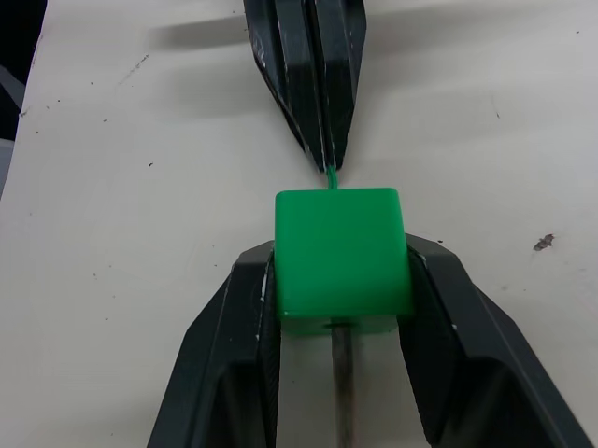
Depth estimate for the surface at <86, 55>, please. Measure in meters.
0.148 meters
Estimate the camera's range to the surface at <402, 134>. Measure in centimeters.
12.0 centimeters
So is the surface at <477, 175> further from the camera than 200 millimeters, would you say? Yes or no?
no
